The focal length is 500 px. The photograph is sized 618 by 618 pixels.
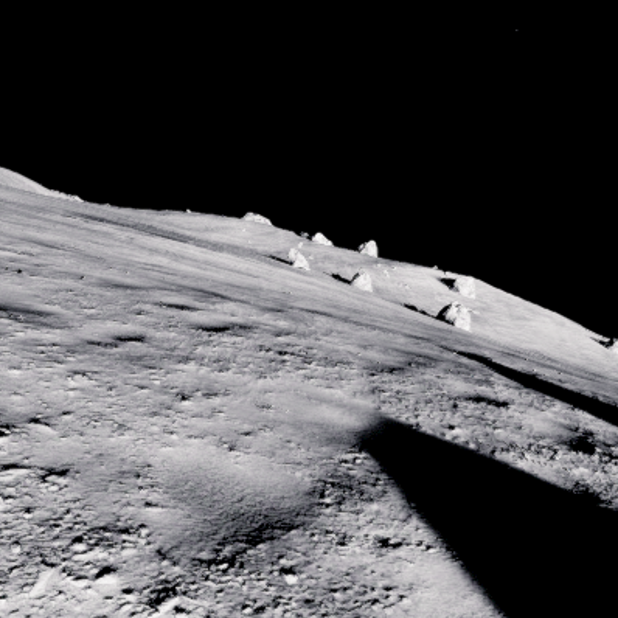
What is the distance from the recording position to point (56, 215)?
1767 centimetres

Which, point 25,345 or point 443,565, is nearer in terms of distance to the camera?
point 443,565

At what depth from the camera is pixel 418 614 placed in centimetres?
201

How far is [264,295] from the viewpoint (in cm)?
1077

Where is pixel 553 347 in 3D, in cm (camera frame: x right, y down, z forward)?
(2847, 466, 6016)

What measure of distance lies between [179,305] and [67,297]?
1.54 m

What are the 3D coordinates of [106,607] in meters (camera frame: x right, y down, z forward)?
(-0.71, 1.05, 1.65)

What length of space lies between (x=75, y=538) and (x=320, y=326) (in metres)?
6.19

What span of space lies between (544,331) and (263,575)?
73490mm

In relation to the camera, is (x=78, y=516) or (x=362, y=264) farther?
(x=362, y=264)

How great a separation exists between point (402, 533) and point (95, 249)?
10.7 m

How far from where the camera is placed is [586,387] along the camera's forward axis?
31.9 feet

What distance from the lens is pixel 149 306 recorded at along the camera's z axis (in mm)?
6458

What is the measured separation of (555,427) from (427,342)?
4408mm

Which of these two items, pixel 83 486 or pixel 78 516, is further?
pixel 83 486

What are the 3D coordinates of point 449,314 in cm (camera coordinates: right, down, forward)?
(1215, 62, 4439)

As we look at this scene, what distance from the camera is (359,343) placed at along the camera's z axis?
725cm

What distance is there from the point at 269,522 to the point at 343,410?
195 centimetres

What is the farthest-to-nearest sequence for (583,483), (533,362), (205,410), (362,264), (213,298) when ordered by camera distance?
(362,264), (533,362), (213,298), (583,483), (205,410)

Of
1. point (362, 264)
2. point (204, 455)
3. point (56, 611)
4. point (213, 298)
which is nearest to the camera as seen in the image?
point (56, 611)

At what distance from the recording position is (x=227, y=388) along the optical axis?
410 centimetres

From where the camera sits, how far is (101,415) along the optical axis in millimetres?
3066

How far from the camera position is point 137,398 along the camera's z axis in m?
3.47
